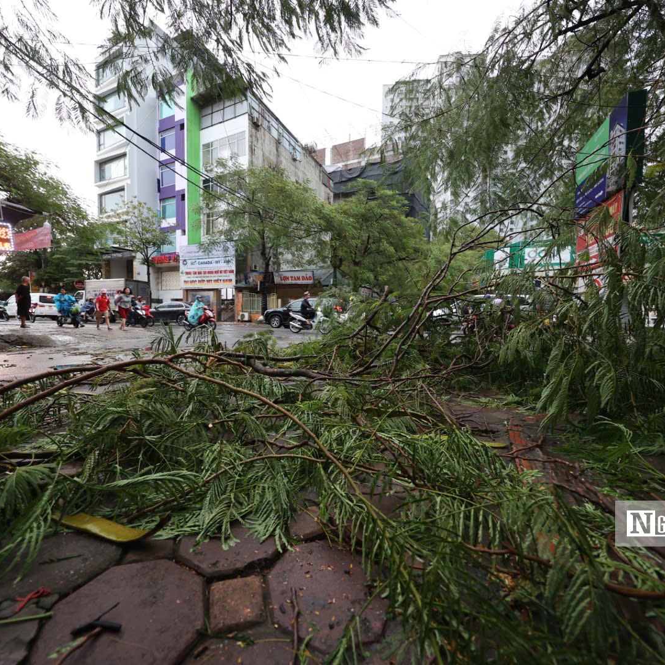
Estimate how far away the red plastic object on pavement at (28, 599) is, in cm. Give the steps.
Opposite edges: (14, 611), (50, 590)
Real size ≈ 9.9 cm
Size in the image = √((50 - 14)² + (611 - 590)²) = 42 px
Focal length ≈ 370 px
Distance from the camera = focal length × real size / size in the image = 370 × 9.9 / 42 = 87.2 cm
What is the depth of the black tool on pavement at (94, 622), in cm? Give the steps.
Opposite edges: (70, 633), (119, 603)
Real size ≈ 12.0 cm
Size in the image = √((119 - 70)² + (633 - 603)²) = 57 px
Distance from the camera = focal length × real size / size in the image = 370 × 12.0 / 57 = 77.9 cm
